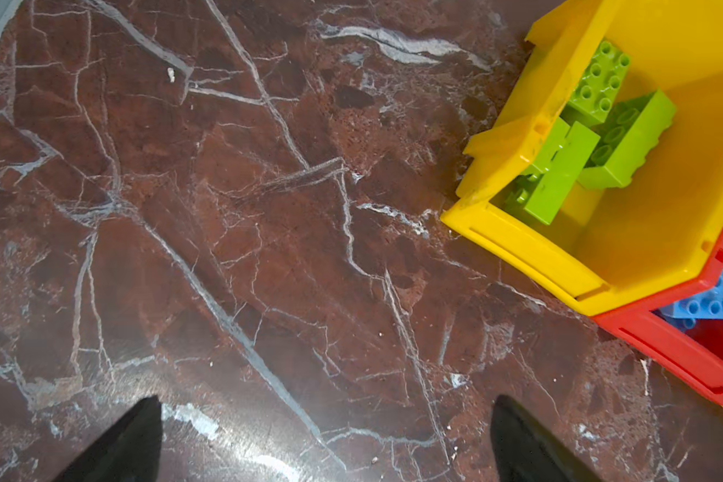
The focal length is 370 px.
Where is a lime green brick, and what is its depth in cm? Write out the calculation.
Position in the image: (538, 193)
Edges: (524, 214), (578, 122)
Span in pixels = √((578 − 524)² + (214 − 122)²) = 107 px
Actual span ≈ 6.6 cm
Depth = focal length × actual span ÷ span in pixels = 370 × 6.6 ÷ 107 = 22.8 cm
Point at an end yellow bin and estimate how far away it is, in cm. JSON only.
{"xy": [626, 244], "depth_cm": 23.9}
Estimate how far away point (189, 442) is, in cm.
24.8
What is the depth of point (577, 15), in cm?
22.3
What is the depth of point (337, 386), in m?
0.259
